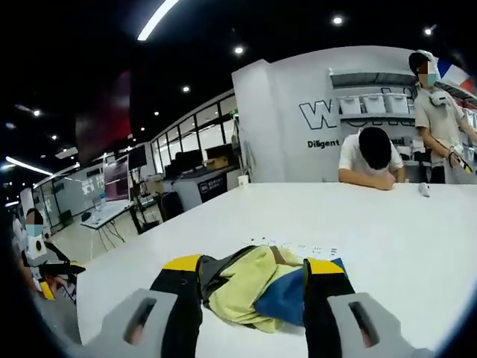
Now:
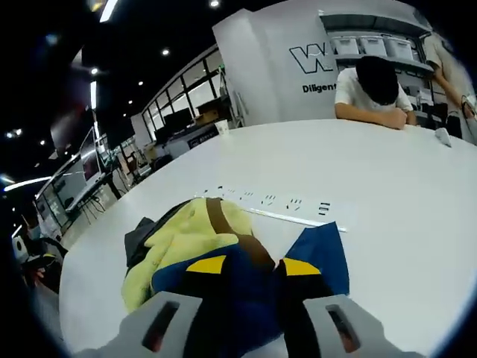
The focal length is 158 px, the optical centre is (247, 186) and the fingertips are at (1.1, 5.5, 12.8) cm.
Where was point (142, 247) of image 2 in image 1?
[217, 276]
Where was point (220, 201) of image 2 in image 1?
[277, 248]
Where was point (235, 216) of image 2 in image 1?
[289, 256]
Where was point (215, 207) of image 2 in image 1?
[276, 252]
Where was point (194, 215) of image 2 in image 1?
[264, 256]
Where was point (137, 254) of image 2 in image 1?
[213, 281]
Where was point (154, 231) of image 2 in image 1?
[228, 265]
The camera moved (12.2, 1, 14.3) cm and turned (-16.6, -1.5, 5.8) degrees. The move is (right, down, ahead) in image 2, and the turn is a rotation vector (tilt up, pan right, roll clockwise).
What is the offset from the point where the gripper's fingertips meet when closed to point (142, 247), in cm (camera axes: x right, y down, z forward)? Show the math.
Same point in image 1: (217, 276)
Lens distortion: too large to triangulate
Estimated depth: about 19.0 cm
Right of the camera: about -16.1 cm
Down from the camera: about 9.4 cm
Offset = (right, down, depth) - fingertips = (-16.1, 9.4, 19.0) - (1.1, 5.5, 12.8) = (-17.2, 3.9, 6.2) cm
Would closing now pinch that exact spot? no
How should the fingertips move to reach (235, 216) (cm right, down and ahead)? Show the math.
Same point in image 1: (289, 256)
Lens distortion: too large to triangulate
Estimated depth: about 18.6 cm
Right of the camera = (x - centre x) * depth / focal length = (235 - 247) * 18.6 / 158 = -1.4 cm
Down from the camera = (y - centre y) * depth / focal length = (216 - 186) * 18.6 / 158 = 3.5 cm
Offset = (right, down, depth) - fingertips = (-1.4, 3.5, 18.6) - (1.1, 5.5, 12.8) = (-2.5, -2.0, 5.8) cm
Would closing now pinch that exact spot? no
